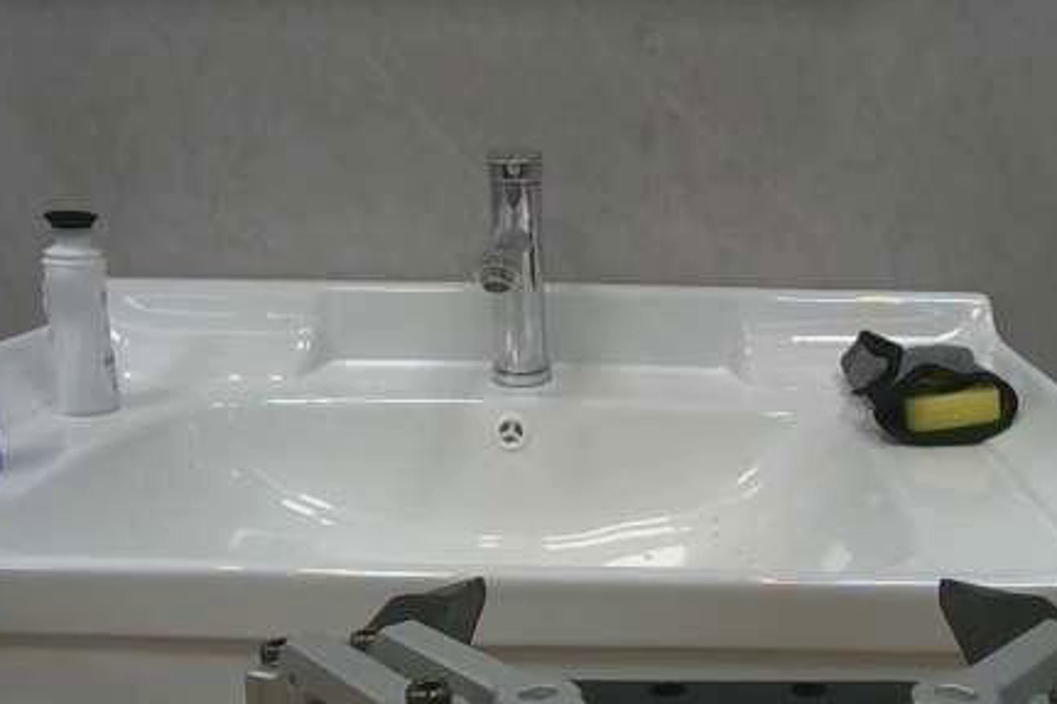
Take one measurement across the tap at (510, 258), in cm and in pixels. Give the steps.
Physical span ≈ 19.2 cm
Endpoints: (505, 150), (516, 385)
Span in the image = √((516 - 505)² + (385 - 150)²) = 235 px
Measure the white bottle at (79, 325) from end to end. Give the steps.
Physical span ≈ 14.5 cm
Endpoints: (66, 212), (89, 412)
Span in the image = √((89 - 66)² + (412 - 212)²) = 201 px
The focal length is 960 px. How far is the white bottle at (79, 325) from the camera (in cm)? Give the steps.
Depth = focal length × physical span / span in the image = 960 × 14.5 / 201 = 69.3 cm
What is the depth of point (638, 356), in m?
0.843
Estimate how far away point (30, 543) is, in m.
0.540
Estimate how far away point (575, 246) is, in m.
0.848
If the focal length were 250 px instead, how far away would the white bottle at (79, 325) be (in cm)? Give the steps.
Depth = focal length × physical span / span in the image = 250 × 14.5 / 201 = 18.0 cm
